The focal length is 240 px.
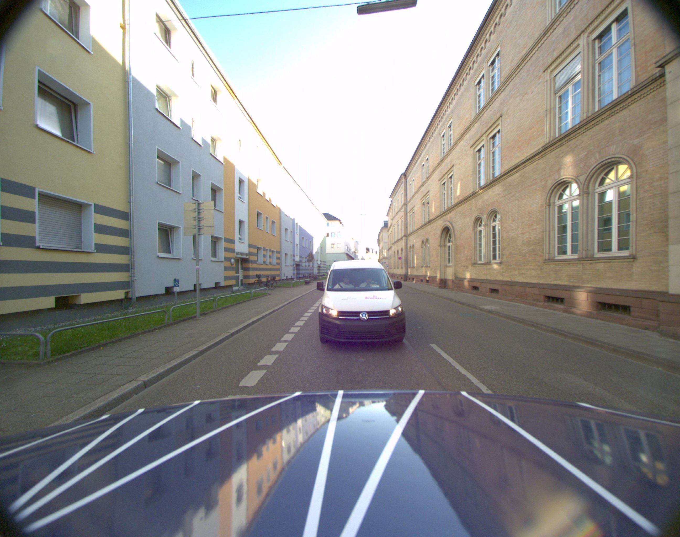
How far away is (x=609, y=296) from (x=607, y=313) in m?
0.61

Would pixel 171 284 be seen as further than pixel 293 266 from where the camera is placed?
No

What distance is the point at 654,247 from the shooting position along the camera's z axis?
5.57 meters

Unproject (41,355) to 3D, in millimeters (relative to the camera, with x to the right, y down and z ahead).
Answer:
(-5116, 1429, 4069)

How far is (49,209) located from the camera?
595 centimetres

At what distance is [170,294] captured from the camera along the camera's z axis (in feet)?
32.1

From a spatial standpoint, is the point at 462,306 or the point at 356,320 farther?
the point at 462,306

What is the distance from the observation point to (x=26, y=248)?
5.26m

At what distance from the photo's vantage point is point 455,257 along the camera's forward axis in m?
16.4

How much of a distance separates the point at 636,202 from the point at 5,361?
13329mm

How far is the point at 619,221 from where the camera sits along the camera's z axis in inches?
258

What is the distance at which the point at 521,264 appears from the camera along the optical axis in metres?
10.0

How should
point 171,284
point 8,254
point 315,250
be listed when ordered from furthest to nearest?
point 315,250, point 171,284, point 8,254

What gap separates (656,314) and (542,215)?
466 cm

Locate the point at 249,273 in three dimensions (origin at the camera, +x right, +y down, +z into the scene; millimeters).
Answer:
(-6503, 141, 16906)

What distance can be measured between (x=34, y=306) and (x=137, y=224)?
3626 millimetres

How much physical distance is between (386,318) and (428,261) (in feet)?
67.2

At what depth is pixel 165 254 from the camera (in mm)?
10072

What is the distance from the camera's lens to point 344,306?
4669mm

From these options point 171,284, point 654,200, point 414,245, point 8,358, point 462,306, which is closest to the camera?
point 8,358

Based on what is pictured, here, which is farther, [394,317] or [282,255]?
[282,255]

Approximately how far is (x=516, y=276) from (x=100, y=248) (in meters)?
15.0

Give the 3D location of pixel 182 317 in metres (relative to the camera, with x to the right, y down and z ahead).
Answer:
(-4.88, 1.44, 7.36)
